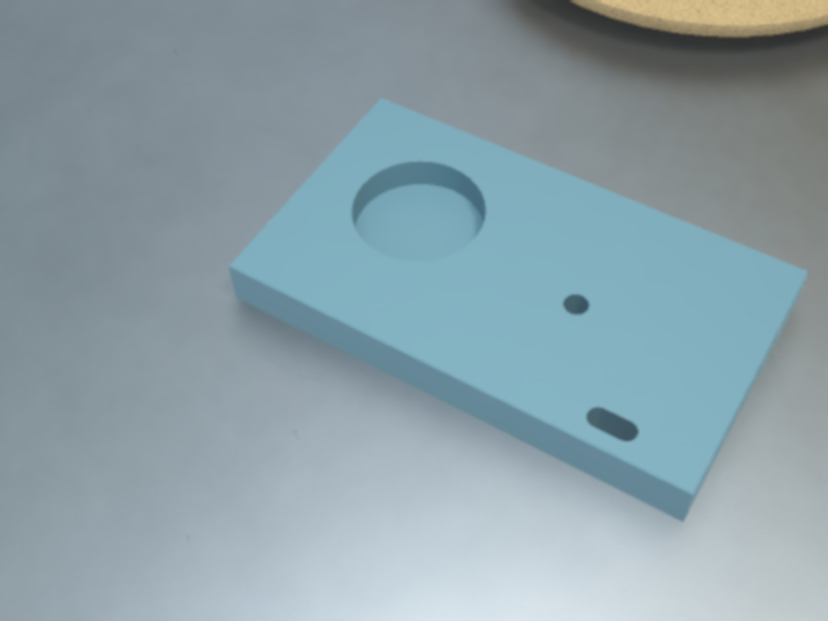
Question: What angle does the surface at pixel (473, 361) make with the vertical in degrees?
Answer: 90°

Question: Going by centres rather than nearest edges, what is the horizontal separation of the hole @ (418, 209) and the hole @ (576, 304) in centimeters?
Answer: 7.0 cm

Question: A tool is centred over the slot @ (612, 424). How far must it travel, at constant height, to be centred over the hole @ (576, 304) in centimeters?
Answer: 4.9 cm

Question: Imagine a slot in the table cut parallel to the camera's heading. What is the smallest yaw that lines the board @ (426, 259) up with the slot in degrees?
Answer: 56°

